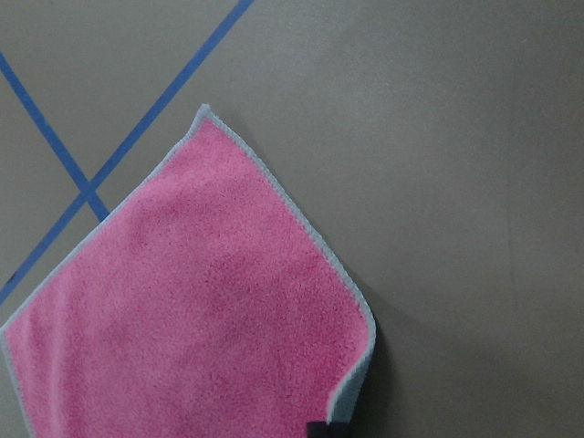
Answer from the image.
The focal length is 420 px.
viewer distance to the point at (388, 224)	22.0 cm
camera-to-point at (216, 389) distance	23.5 cm
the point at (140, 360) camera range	25.9 cm
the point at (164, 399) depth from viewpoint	24.7 cm
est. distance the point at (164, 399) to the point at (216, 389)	3.7 cm
